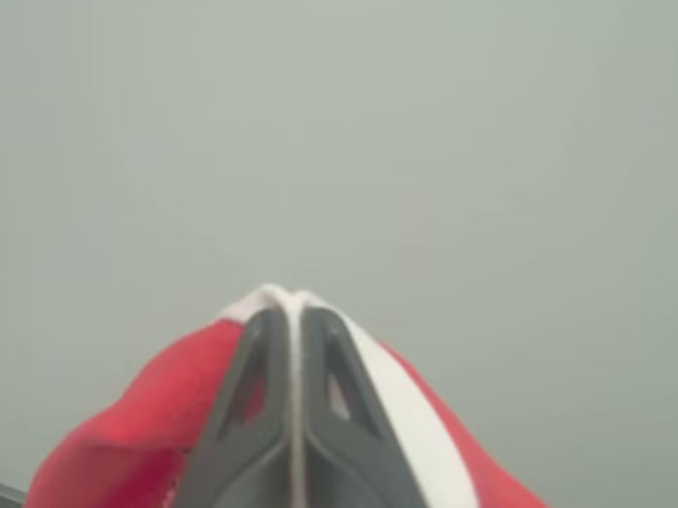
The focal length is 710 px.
Which one is less deep in the scene, the surface at (599, 182) or the surface at (115, 374)? Tell me briefly.
Answer: The surface at (599, 182) sits closer.
Taking depth into account, what's the distance between the surface at (474, 412) and the surface at (588, 479) (centimetres)? Tell me briefly.
Answer: roughly 11.8 cm
Find the distance between the surface at (403, 30) and the camera. Give it in centimetres. Tell me briefly.
Answer: 60.8 cm or so.
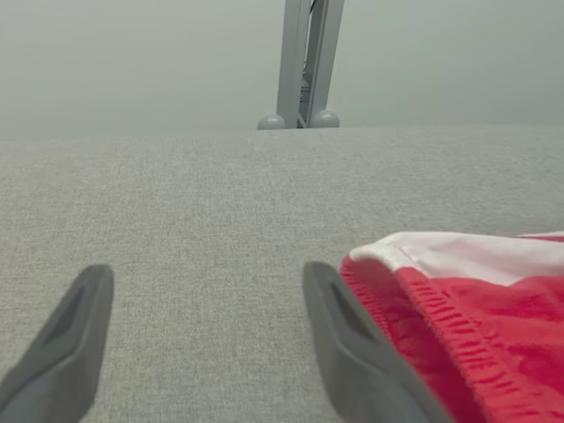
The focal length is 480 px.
Taking depth into account, what's the distance between the surface at (337, 37) and the grey metal post seen at (314, 0) (centimetres)? Tell me briefly.
Answer: roughly 5.6 cm
Find the distance between the surface at (116, 250) and the camera. Give it in centimetres. Tell me briefly.
Answer: 24.9 cm or so.
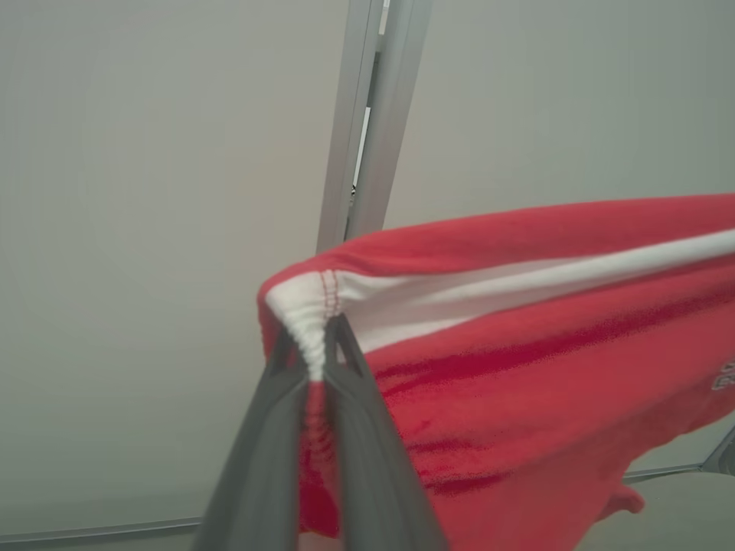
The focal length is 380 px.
Taking depth into account, what's the distance between the surface at (10, 292) and the metal post seen at (376, 126) (centimetres)? Tell me briefly.
Answer: roughly 39.1 cm
Find the distance between the surface at (130, 203) and the camera. Give it in centimetres. Tell me briefly.
Answer: 32.4 cm or so.
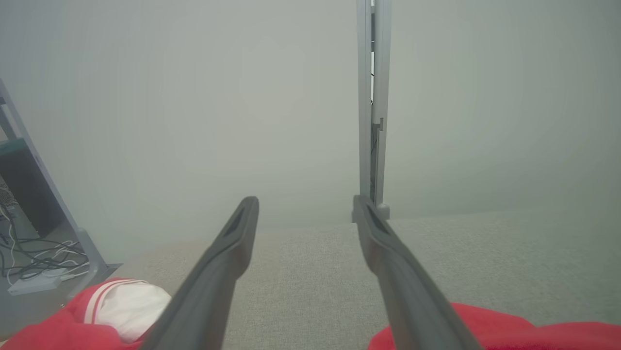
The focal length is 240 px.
Taking depth into account, what's the distance between the surface at (234, 201) and the surface at (149, 137) (centimetres)? Tell me briefly.
Answer: roughly 28.7 cm
Find the distance between the surface at (149, 137) and the camera. Give it in centimetres. Tell me briefly.
Answer: 63.9 cm or so.
